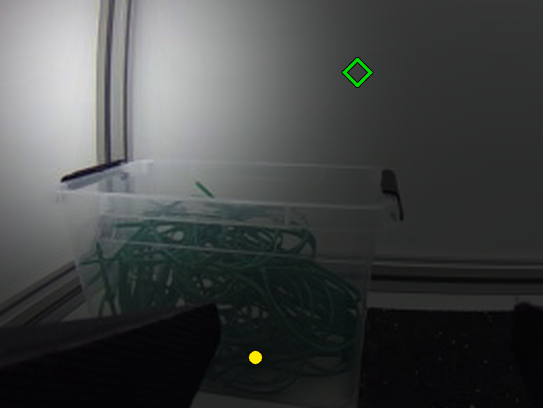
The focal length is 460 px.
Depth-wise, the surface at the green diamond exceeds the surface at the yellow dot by 23.4cm.
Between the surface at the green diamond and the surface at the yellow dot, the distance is 39.7cm.
